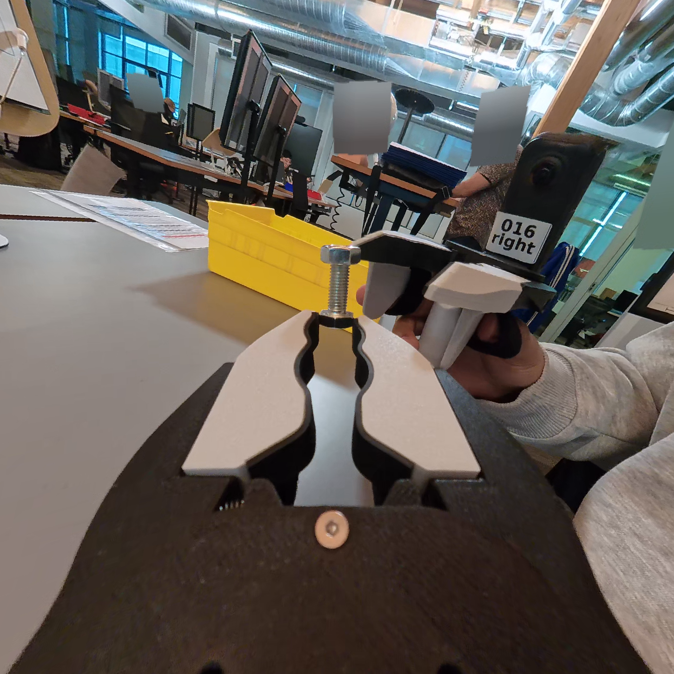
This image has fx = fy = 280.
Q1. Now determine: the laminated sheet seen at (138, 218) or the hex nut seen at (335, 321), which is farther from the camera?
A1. the laminated sheet

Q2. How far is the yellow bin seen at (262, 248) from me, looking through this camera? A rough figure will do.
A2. around 40 centimeters

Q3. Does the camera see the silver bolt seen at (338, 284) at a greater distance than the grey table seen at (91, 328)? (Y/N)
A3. N

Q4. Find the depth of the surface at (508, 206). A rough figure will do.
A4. around 21 centimeters

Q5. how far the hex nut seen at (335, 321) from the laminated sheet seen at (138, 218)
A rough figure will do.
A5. around 64 centimeters

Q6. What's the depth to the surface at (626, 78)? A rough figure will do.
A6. around 246 centimeters

